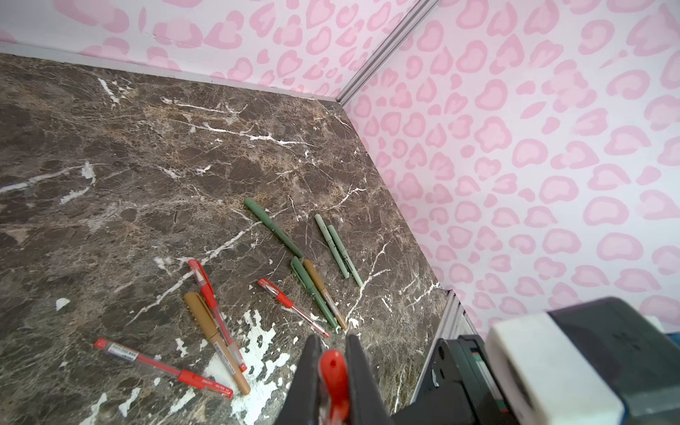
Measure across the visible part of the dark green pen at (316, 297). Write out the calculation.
Physical span ≈ 14.0 cm
Edges: (292, 259), (336, 329)
Span in the image = √((336 - 292)² + (329 - 259)²) = 83 px
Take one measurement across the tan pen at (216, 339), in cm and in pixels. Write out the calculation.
Physical span ≈ 13.8 cm
Edges: (189, 292), (247, 393)
Span in the image = √((247 - 189)² + (393 - 292)²) = 116 px
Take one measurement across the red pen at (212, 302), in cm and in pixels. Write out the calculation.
Physical span ≈ 15.0 cm
Edges: (192, 259), (244, 371)
Span in the image = √((244 - 192)² + (371 - 259)²) = 123 px
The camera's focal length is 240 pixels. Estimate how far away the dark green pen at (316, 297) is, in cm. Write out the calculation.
Distance = focal length · physical span / span in the image = 240 · 14.0 / 83 = 40.5 cm
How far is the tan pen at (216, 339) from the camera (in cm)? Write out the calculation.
Distance = focal length · physical span / span in the image = 240 · 13.8 / 116 = 28.6 cm
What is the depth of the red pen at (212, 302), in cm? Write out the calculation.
Distance = focal length · physical span / span in the image = 240 · 15.0 / 123 = 29.3 cm
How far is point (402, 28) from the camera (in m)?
0.685
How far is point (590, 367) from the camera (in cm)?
7.5
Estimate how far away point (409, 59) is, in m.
0.715
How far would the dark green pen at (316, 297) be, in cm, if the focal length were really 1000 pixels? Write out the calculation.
Distance = focal length · physical span / span in the image = 1000 · 14.0 / 83 = 168.7 cm
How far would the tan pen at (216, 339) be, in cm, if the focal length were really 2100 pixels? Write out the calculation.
Distance = focal length · physical span / span in the image = 2100 · 13.8 / 116 = 249.8 cm
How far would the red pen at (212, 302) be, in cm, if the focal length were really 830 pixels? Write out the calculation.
Distance = focal length · physical span / span in the image = 830 · 15.0 / 123 = 101.2 cm
